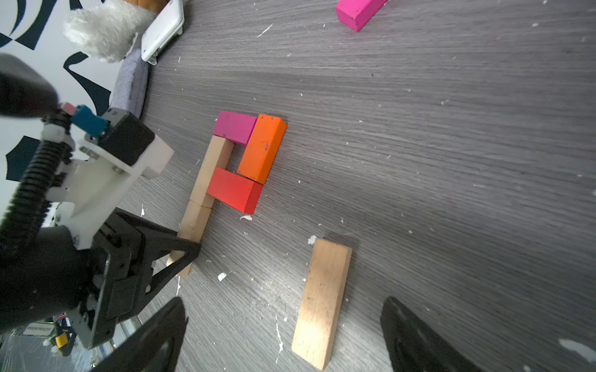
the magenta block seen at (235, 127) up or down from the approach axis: up
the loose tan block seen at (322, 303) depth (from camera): 14.0 cm
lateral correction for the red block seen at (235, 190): left: 5.3 cm
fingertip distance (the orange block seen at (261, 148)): 13.6 cm
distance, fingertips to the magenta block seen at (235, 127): 18.0 cm
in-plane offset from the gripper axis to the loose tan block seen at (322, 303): right: 2.3 cm; down: 4.0 cm
